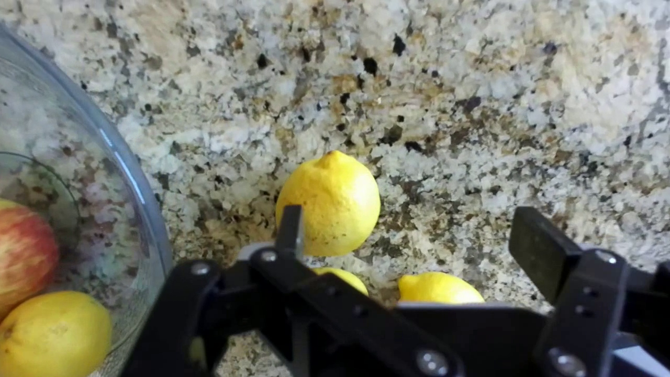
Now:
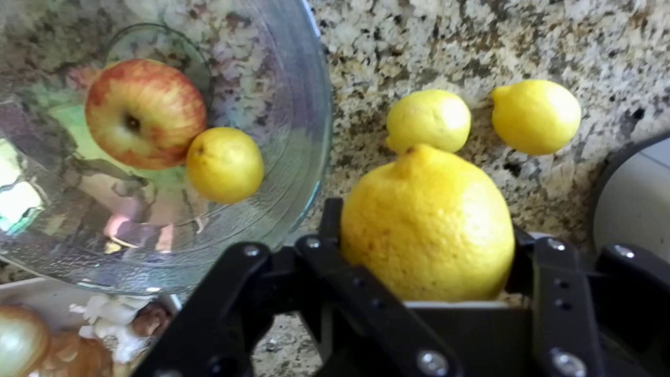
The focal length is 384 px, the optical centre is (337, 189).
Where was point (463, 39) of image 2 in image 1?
hidden
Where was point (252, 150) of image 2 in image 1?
[88, 327]
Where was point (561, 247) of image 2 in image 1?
on the gripper
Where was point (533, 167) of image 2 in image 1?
hidden
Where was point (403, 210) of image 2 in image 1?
moved
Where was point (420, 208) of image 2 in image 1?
moved
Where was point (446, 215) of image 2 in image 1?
moved
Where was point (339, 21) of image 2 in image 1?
[236, 180]
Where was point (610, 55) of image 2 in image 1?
hidden
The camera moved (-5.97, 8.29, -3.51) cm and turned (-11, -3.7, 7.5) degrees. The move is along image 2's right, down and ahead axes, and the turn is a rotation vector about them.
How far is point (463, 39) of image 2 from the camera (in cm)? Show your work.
Match in image 1: hidden, so can't triangulate
Estimated depth ≈ 31.1 cm
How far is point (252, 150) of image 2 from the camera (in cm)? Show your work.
Match in image 1: (88, 327)
Lens distortion: small
Without the rotation = (88, 327) rotated by (11, 3.7, -7.5) degrees = (147, 271)
Parallax in y = 271 - 150 = 121 px
Pixels from centre = 271 - 189 = 82 px
Depth = (focal length · move down - pixels from centre · move ahead) / parallax = (384 · 8.29 - 82 · (-3.51)) / 121 = (3183.36 - (-287.82)) / 121 = 3471.18 / 121 = 28.7 cm
